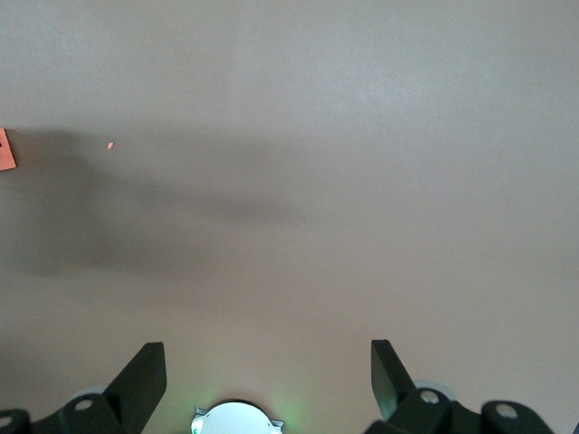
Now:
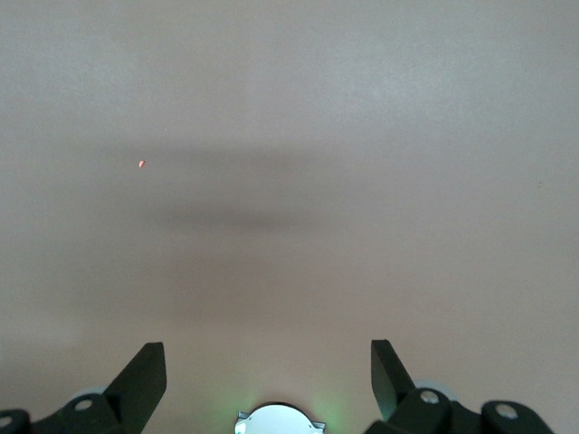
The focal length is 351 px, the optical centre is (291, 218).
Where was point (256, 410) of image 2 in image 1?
[215, 407]
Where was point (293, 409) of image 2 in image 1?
[253, 406]
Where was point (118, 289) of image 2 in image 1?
[76, 276]
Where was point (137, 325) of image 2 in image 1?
[94, 314]
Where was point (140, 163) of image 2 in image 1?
[110, 144]
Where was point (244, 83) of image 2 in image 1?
[228, 71]
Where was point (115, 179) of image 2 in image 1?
[80, 159]
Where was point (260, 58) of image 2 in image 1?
[246, 47]
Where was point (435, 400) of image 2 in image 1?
on the gripper
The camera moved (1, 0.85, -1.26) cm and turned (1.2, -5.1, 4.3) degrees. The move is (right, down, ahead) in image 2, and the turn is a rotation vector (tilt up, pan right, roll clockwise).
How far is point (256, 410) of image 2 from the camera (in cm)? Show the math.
In image 1: (215, 407)
Lens distortion: small
With the camera's turn undone = (215, 407) rotated by (-1.2, 5.1, -4.3) degrees = (261, 418)
Disparity in y = 418 - 410 = 8 px, too small to triangulate
Depth ≈ 72.4 cm
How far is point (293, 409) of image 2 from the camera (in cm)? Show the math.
In image 1: (253, 406)
Lens distortion: small
With the camera's turn undone = (253, 406) rotated by (-1.2, 5.1, -4.3) degrees = (299, 416)
Disparity in y = 416 - 409 = 7 px, too small to triangulate
Depth ≈ 71.3 cm
